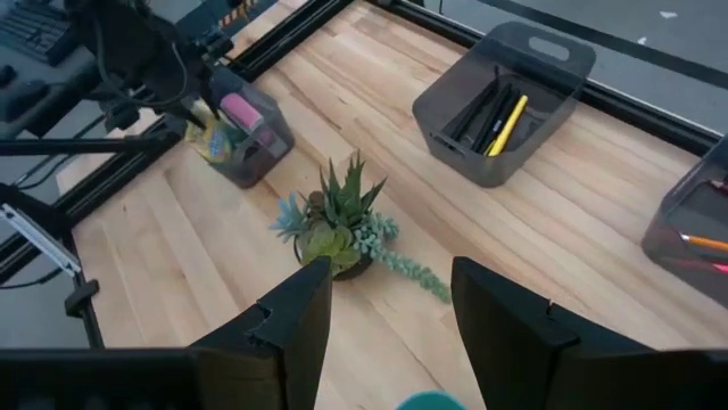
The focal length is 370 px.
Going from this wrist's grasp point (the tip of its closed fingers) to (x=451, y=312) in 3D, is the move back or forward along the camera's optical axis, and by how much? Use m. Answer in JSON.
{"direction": "forward", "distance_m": 0.307}

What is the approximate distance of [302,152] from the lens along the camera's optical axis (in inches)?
23.77

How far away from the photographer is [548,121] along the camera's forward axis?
1.442 feet

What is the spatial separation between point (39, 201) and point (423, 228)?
2.172ft

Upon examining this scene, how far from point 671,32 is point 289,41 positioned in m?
1.637

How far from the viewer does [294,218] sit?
42.6cm

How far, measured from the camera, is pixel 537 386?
66 millimetres

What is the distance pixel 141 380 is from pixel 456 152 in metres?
0.443

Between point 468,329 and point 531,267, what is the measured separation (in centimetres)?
36.3

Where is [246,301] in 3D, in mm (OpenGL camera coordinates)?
(-154, -126, -499)

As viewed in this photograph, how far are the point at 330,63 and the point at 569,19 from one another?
152.8 cm

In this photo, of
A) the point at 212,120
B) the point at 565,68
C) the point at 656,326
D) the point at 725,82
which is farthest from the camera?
the point at 725,82

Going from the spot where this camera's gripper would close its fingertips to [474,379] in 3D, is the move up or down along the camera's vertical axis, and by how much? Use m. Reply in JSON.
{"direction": "down", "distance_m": 0.158}

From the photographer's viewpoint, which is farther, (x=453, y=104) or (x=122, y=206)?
(x=122, y=206)

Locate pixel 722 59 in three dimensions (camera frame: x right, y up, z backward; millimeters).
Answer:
(1350, 549, -1369)

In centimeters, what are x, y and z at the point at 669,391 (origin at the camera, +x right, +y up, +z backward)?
(3.5, -2.1, -4.1)

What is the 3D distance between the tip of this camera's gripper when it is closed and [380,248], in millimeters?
314

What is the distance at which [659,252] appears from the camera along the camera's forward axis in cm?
36.7

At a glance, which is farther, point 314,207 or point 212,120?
point 212,120

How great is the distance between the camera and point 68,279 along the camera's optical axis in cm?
62.8

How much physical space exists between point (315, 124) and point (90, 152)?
38.8cm

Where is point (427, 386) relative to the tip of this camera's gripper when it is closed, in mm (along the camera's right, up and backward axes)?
(60, -169, -277)

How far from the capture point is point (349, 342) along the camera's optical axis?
0.432 metres

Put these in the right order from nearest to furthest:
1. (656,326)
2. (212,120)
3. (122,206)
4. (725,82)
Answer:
(656,326) → (212,120) → (122,206) → (725,82)

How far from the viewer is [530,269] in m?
0.414

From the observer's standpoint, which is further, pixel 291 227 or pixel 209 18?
pixel 209 18

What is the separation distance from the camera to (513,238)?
0.436 metres
